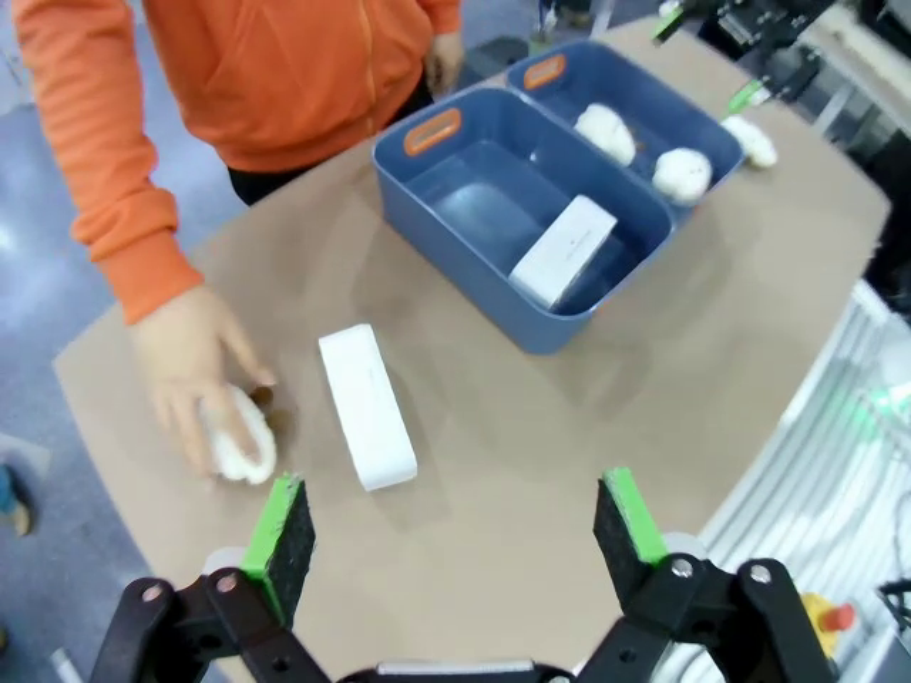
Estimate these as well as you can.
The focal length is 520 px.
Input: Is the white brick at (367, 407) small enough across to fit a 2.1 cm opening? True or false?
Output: False.
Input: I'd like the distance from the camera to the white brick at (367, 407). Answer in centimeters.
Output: Around 40.9 cm.
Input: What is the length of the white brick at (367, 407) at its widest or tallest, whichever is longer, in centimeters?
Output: Around 13.6 cm.
